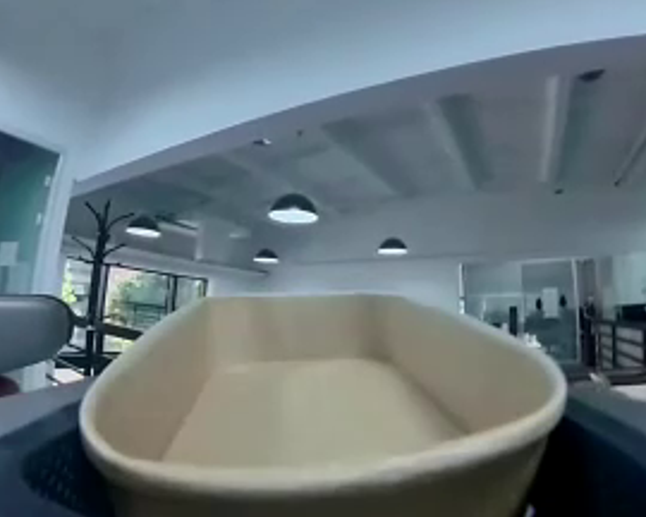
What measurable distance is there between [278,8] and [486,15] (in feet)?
4.071

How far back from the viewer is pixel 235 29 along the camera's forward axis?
6.562ft

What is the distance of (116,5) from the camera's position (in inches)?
97.31

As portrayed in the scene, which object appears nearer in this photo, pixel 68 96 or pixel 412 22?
pixel 412 22

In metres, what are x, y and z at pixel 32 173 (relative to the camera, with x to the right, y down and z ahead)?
(-2.637, -0.701, 2.710)

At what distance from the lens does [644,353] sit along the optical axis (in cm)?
288.5

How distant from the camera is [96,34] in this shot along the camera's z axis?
2.749 meters

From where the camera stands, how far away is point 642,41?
35.49 inches

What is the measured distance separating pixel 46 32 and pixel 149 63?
1146mm

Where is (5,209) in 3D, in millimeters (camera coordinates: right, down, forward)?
(-3004, -384, 2780)

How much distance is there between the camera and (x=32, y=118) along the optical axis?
2408 mm

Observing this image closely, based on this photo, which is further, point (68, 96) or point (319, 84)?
point (68, 96)

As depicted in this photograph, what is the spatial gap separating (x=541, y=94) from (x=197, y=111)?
3.628 metres

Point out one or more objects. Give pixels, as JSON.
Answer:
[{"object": "tan oval food container", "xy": [319, 434]}]

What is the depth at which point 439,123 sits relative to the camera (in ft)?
13.636

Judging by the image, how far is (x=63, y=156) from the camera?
2649 millimetres

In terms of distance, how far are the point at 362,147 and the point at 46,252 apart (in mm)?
4014

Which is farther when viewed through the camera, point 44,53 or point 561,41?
point 44,53
